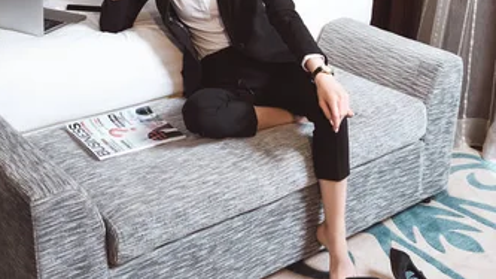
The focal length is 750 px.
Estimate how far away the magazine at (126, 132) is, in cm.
196.7
